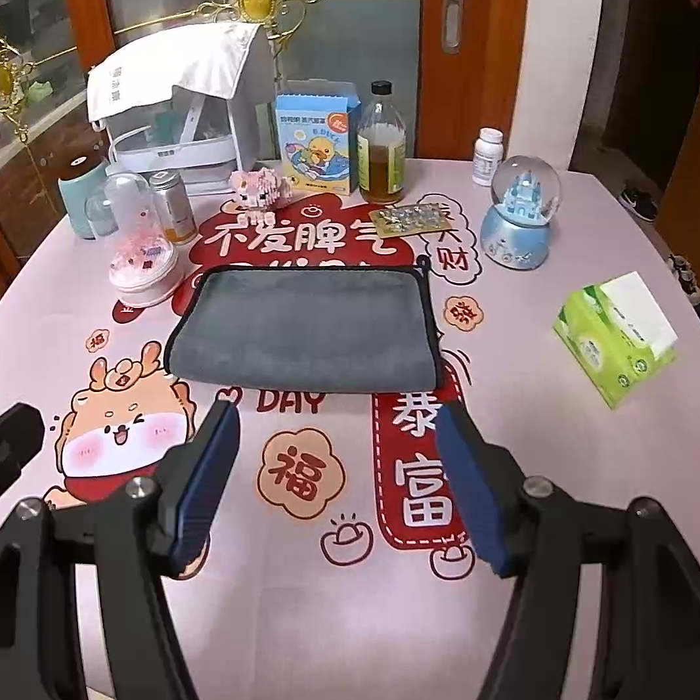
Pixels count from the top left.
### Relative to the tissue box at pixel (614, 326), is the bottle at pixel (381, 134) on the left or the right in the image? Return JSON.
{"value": "left"}

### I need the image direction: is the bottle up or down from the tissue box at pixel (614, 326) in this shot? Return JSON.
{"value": "up"}

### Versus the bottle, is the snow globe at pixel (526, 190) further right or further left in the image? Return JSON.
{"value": "right"}

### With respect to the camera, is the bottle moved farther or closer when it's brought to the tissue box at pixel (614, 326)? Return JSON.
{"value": "closer"}

